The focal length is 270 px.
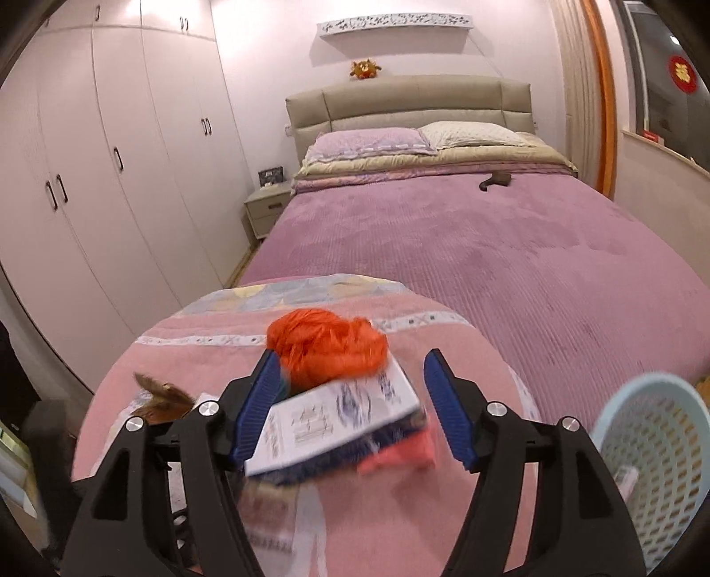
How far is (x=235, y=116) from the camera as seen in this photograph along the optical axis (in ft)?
6.02

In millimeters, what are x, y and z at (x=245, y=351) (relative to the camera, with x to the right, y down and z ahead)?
(-126, 73, 292)

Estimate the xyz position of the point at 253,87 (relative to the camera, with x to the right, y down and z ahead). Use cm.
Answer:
(-83.1, -165.2, 168.5)

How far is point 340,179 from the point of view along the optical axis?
1374 mm

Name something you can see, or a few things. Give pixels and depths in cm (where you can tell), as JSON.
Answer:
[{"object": "purple bed", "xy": [488, 249], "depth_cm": 71.2}, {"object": "orange bag", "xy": [326, 346], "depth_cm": 19.2}, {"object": "nightstand", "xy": [266, 209], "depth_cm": 198.1}, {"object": "pink scrap", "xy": [400, 457], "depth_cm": 16.3}, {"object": "light blue basket", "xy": [657, 448]}]

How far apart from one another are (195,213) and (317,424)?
1688 mm

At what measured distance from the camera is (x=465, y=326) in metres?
0.27

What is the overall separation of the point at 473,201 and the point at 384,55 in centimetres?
153.1

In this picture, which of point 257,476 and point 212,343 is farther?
point 212,343

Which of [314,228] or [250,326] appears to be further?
[314,228]

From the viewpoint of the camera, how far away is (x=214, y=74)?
1.45 metres

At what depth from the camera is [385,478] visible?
0.17 meters

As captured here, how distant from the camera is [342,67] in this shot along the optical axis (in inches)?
62.53

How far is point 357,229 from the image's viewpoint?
0.94 m

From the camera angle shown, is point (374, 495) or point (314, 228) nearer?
point (374, 495)

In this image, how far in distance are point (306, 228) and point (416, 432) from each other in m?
0.95

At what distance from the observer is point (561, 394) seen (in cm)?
34.2

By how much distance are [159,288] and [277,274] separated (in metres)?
0.82
